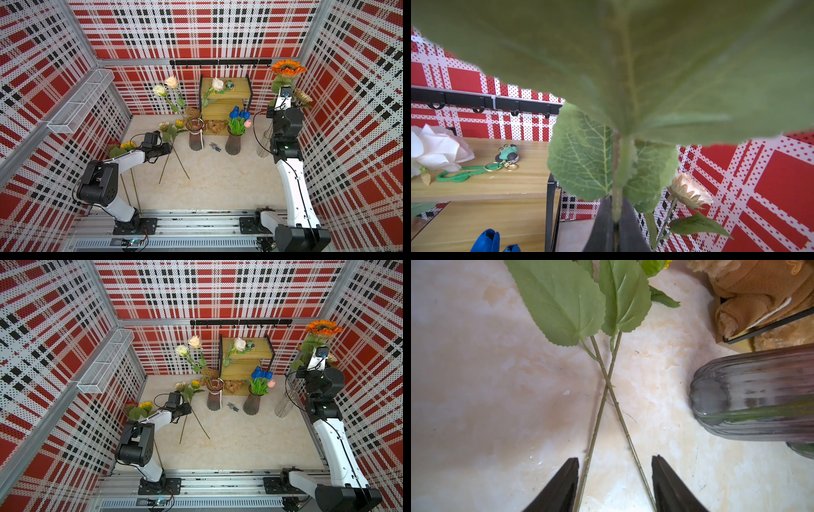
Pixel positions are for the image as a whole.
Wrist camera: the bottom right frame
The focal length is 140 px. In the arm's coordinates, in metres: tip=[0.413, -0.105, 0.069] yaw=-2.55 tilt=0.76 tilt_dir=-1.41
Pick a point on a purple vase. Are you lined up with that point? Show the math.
Purple vase: at (751, 394)
Spot straight below the gripper: (594, 447)
Error right in the image ≈ 0.138 m
Error up in the image ≈ 0.049 m
Image right, in the arm's axes = (cos(yaw), sin(yaw)) = (cos(-2.55), sin(-2.55)) = (-0.830, -0.558)
Image up, in the arm's axes = (-sin(yaw), cos(yaw)) = (0.558, -0.830)
Move = error right · image right + error up · image up = 0.138 · (-0.830, -0.558) + 0.049 · (0.558, -0.830) = (-0.087, -0.118) m
New position = tip + move = (0.413, -0.105) + (-0.087, -0.118) = (0.326, -0.223) m
Length of the move = √((-0.087)² + (-0.118)²) = 0.147 m
Lined up (within 0.02 m)? 0.147 ≥ 0.02, so no
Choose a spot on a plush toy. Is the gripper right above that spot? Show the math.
Plush toy: at (751, 293)
Spot straight below the gripper: (594, 447)
Error right in the image ≈ 0.205 m
Error up in the image ≈ 0.190 m
Image right, in the arm's axes = (cos(yaw), sin(yaw)) = (cos(-2.55), sin(-2.55)) = (-0.830, -0.558)
Image up, in the arm's axes = (-sin(yaw), cos(yaw)) = (0.558, -0.830)
Move = error right · image right + error up · image up = 0.205 · (-0.830, -0.558) + 0.190 · (0.558, -0.830) = (-0.064, -0.272) m
New position = tip + move = (0.413, -0.105) + (-0.064, -0.272) = (0.349, -0.377) m
Length of the move = √((-0.064)² + (-0.272)²) = 0.279 m
Lined up (within 0.02 m)? 0.279 ≥ 0.02, so no
